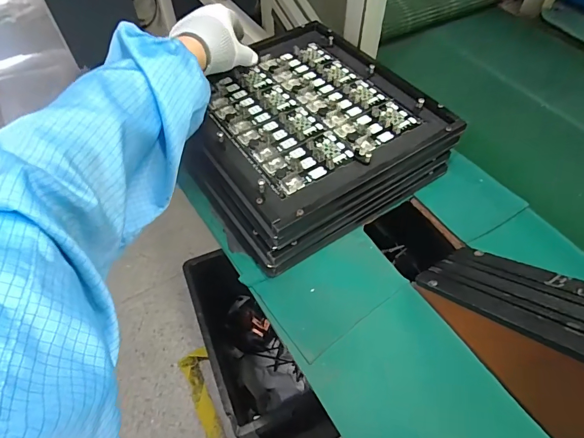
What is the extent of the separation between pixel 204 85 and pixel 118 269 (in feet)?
3.272

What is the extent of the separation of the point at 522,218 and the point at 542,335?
216 mm

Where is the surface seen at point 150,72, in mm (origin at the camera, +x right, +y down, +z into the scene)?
(-121, -126, 327)

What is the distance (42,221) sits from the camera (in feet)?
0.676

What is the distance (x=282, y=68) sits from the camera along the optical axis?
0.535 metres

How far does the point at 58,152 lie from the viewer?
24.5 cm

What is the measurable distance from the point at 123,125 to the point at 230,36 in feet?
0.684

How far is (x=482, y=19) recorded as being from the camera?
772 mm

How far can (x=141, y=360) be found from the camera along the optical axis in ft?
3.465

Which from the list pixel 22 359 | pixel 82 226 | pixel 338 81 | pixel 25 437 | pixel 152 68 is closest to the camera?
pixel 25 437

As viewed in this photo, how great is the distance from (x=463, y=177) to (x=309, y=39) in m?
0.303

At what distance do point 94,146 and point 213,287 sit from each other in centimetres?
75.8

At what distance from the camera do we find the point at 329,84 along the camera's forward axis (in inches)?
20.03

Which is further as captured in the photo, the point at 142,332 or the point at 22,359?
the point at 142,332

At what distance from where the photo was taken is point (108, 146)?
0.903 ft

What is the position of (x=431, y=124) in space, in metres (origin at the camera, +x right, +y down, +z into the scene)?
(0.169, -0.114, 0.462)

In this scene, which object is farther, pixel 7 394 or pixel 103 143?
pixel 103 143

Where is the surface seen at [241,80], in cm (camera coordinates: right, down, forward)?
(-6.9, -18.9, 52.1)

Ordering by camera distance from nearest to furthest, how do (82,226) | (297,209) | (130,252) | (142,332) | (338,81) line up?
(82,226), (297,209), (338,81), (142,332), (130,252)

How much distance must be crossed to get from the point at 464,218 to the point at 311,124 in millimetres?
219

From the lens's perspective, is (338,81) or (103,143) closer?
(103,143)

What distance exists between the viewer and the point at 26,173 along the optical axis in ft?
0.696

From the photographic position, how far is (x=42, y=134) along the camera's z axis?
250 millimetres
